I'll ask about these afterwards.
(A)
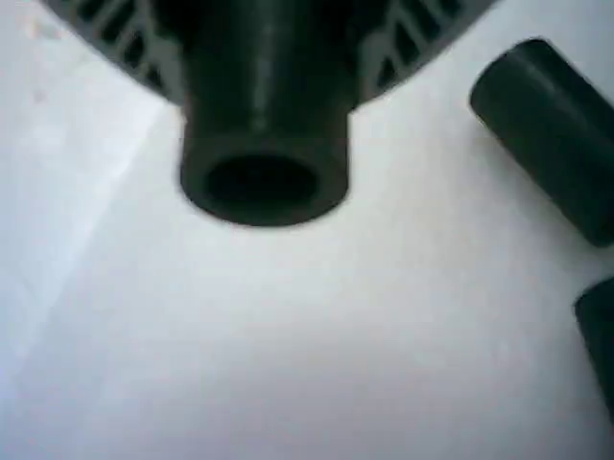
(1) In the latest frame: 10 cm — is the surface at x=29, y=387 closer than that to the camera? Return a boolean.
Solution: False
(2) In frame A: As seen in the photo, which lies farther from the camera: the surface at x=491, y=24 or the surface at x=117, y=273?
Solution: The surface at x=117, y=273
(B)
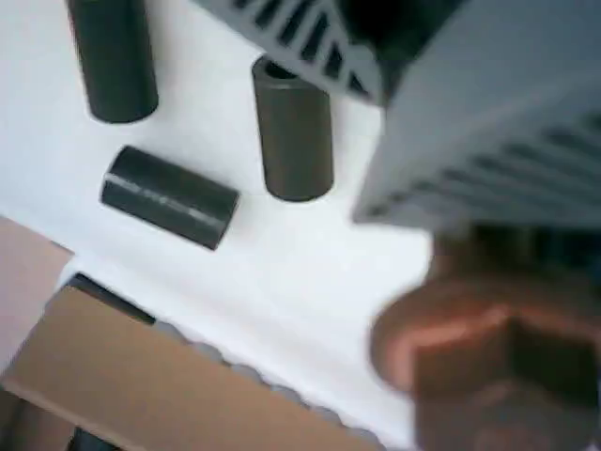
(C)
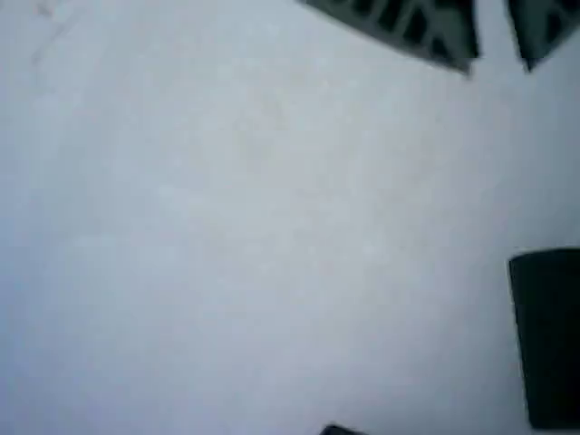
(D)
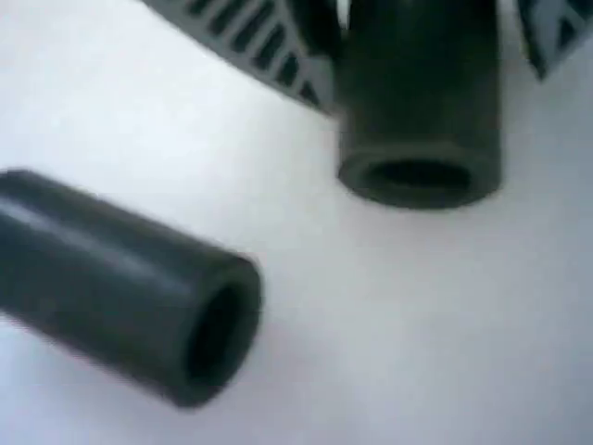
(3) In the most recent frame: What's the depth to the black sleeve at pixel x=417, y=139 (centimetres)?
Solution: 7.7 cm
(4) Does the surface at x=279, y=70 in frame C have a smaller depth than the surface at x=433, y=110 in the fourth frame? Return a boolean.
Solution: False
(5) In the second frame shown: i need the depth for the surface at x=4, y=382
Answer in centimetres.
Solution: 17.1 cm
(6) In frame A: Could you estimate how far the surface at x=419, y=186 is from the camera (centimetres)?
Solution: 17.5 cm
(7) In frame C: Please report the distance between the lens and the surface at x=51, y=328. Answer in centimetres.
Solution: 23.5 cm
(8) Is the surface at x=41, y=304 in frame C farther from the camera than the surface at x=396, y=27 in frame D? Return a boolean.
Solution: True
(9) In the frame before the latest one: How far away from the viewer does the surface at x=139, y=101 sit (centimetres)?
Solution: 20.7 cm
